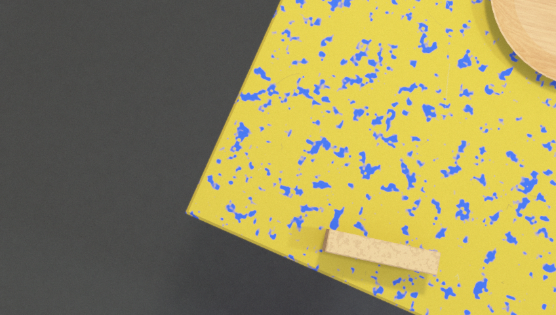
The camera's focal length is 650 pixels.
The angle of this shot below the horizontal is 84°.
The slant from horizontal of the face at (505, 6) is 24°.
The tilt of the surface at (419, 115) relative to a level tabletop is 0°.
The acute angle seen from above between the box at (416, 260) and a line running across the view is 12°.
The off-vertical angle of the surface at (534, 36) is 88°.
